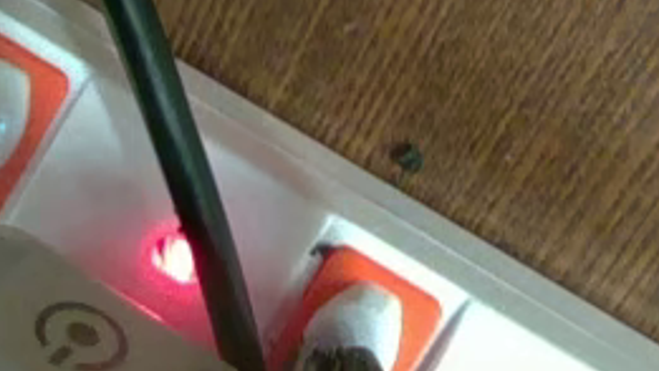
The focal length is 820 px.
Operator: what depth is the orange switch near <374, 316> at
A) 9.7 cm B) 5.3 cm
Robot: A)
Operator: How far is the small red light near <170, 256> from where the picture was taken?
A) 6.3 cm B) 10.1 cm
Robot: B)
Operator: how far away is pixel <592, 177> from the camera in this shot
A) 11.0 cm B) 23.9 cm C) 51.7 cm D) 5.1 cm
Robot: A)
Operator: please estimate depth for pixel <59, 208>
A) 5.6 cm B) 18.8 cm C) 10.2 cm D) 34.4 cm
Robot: C)
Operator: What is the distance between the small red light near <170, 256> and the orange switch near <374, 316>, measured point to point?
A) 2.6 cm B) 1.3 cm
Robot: A)
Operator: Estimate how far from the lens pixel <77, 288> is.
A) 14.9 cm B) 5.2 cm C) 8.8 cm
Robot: C)
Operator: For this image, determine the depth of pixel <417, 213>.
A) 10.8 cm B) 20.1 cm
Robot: A)
